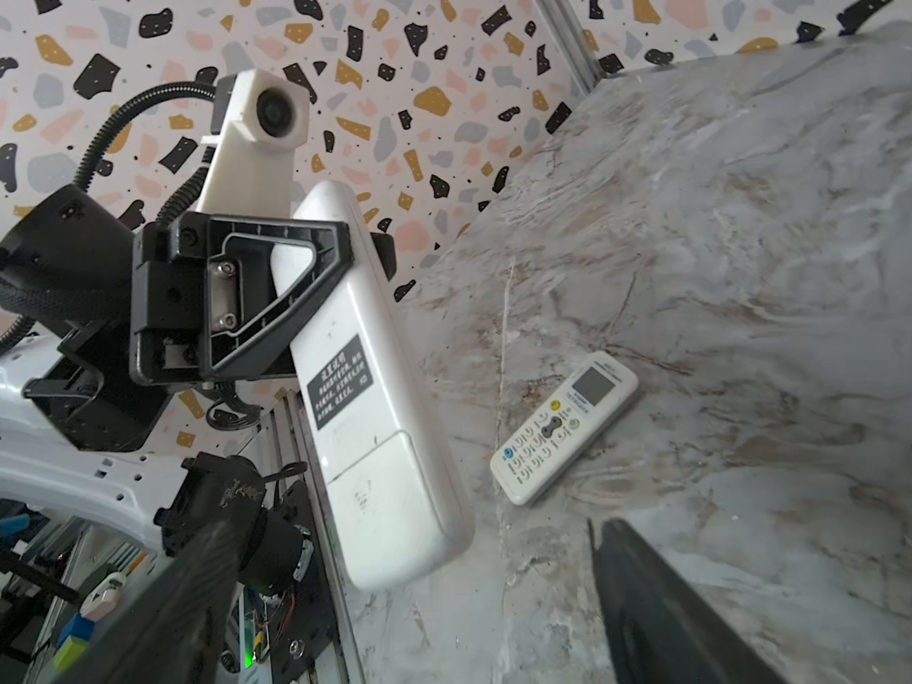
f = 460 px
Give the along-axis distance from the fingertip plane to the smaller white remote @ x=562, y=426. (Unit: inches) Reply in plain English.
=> Along the tool axis, the smaller white remote @ x=562, y=426 sits beyond the tool tip by 8.4 in.
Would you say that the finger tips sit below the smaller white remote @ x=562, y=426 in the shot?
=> Yes.
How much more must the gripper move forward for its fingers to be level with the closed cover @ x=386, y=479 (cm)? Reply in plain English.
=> The axial distance from the jaws to the closed cover @ x=386, y=479 is 3.9 cm.
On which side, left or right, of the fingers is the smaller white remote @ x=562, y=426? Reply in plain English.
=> To line up with the smaller white remote @ x=562, y=426, the gripper must shift right.
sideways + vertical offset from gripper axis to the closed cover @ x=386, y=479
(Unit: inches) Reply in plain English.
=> The in-plane displacement from the gripper axis to the closed cover @ x=386, y=479 amounts to 0.3 in to the left and 1.0 in down.
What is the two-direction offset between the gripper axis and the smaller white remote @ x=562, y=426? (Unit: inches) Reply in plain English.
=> The alignment correction needed for the smaller white remote @ x=562, y=426 in the gripper's own frame is 4.7 in to the right and 6.7 in down.
